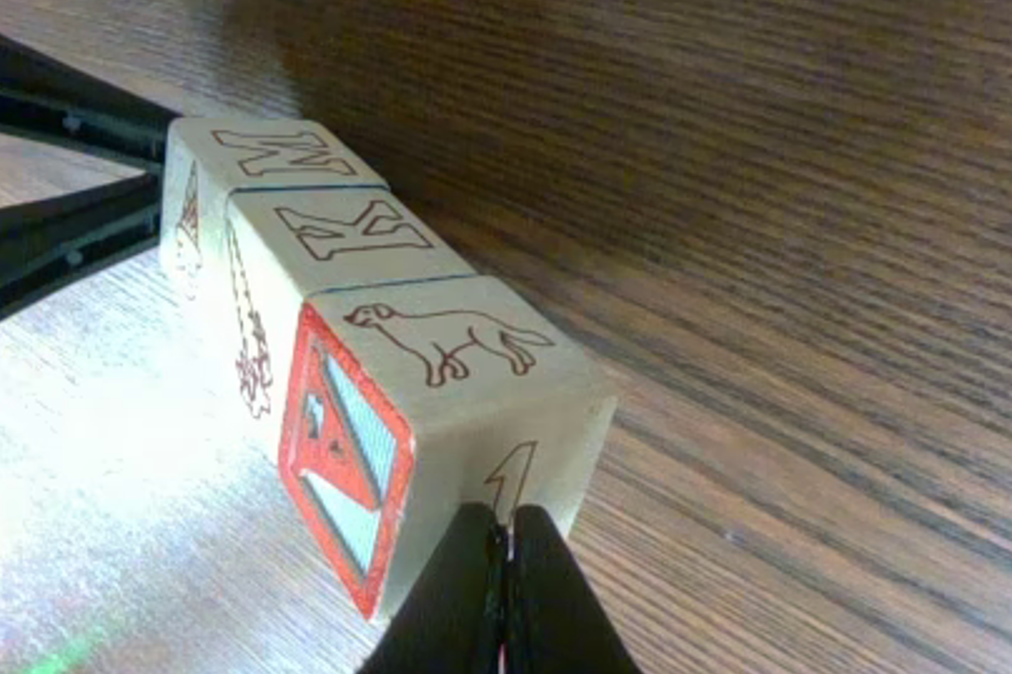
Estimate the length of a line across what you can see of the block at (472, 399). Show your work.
Actual size ≈ 4.4 cm
Edges: (287, 486), (580, 349)
Apparent size = √((580 − 287)² + (486 − 349)²) = 323 px
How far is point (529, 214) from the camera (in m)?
0.140
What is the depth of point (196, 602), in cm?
23.3
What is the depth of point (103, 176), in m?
0.212
